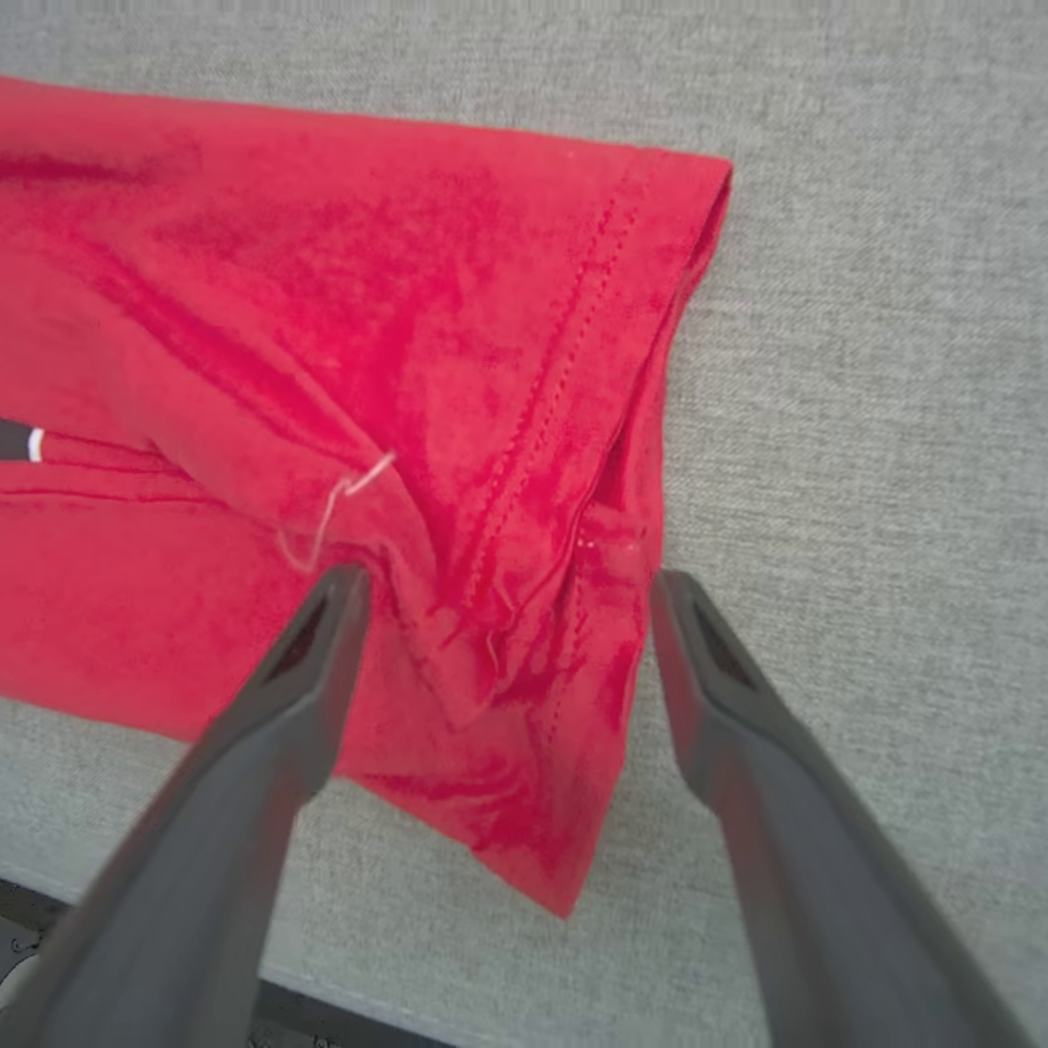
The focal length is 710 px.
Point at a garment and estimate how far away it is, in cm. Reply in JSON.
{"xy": [6, 332], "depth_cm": 15.6}
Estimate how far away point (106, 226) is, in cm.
15.1
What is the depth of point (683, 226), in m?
0.128
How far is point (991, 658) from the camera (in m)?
0.124
